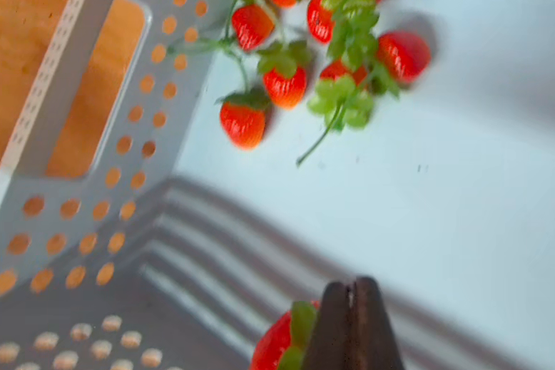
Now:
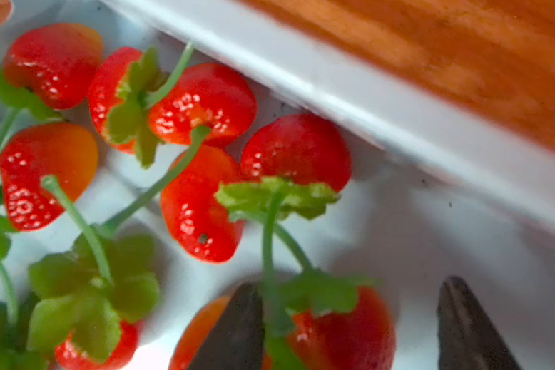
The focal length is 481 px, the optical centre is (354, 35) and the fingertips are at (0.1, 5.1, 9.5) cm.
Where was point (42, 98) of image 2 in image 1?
out of view
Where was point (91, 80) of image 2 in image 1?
out of view
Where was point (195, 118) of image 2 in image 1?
out of view
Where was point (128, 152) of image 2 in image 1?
[288, 6]
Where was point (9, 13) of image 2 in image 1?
out of view
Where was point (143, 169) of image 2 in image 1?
[295, 12]
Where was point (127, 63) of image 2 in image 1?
out of view
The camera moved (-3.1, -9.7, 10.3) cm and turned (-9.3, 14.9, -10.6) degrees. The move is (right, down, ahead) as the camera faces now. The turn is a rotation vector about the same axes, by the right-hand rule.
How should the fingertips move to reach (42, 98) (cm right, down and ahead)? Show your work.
Same point in image 1: out of view, so can't triangulate
Depth ≈ 12.9 cm
Right of the camera = (x - centre x) · depth / focal length = (42 - 354) · 12.9 / 481 = -8.4 cm
Down from the camera = (y - centre y) · depth / focal length = (98 - 35) · 12.9 / 481 = 1.7 cm
From the fingertips = (right, down, depth) - fingertips = (-8.4, 1.7, 12.9) - (0.1, 5.1, 9.5) = (-8.5, -3.4, 3.4) cm
Between the fingers? no
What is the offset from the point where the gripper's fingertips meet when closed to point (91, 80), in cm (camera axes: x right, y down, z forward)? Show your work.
Same point in image 1: out of view, so can't triangulate
Depth ≈ 13.2 cm
Right of the camera = (x - centre x) · depth / focal length = (91 - 354) · 13.2 / 481 = -7.2 cm
Down from the camera = (y - centre y) · depth / focal length = (80 - 35) · 13.2 / 481 = 1.2 cm
From the fingertips = (right, down, depth) - fingertips = (-7.2, 1.2, 13.2) - (0.1, 5.1, 9.5) = (-7.3, -3.9, 3.7) cm
Between the fingers? no
